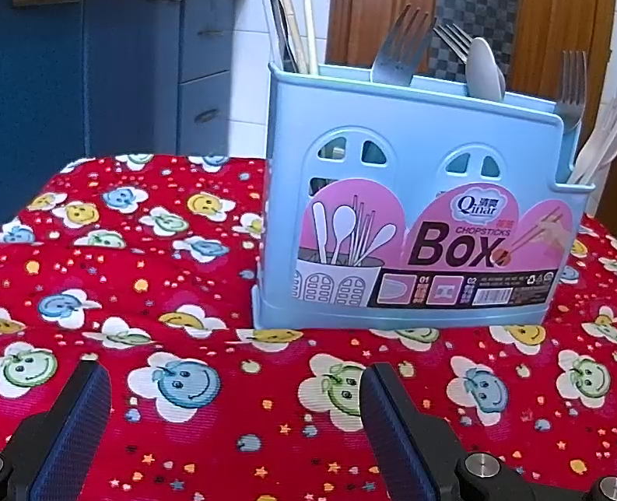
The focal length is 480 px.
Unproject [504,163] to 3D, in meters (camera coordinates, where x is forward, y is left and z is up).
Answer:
(0.222, -0.098, 0.042)

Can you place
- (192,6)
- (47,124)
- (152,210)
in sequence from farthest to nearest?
(192,6) → (47,124) → (152,210)

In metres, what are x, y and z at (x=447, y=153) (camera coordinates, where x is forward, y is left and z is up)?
(0.215, -0.066, 0.044)

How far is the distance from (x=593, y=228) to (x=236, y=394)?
434 mm

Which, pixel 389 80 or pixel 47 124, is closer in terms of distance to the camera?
pixel 389 80

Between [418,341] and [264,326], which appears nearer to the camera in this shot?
[418,341]

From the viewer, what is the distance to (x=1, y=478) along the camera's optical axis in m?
0.064

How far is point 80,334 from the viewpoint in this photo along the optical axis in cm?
22.8

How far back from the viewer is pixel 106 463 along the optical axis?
0.162 metres

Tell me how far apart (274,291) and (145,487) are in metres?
0.121

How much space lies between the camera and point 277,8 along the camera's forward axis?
0.226m

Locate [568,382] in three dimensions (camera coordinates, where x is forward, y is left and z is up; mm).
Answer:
(237, -149, -73)

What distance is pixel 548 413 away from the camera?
8.66 inches

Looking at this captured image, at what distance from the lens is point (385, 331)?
0.245 meters

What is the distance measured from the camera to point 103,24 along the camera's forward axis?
710mm

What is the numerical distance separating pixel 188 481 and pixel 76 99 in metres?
0.717

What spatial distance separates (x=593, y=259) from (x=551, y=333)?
0.186 metres

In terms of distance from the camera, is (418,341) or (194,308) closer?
(418,341)

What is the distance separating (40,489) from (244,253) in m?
0.272

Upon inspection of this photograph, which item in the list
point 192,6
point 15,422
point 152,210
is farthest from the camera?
point 192,6

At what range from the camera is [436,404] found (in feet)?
0.698

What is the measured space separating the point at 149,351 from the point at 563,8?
147.1cm

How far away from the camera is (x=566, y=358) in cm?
24.8
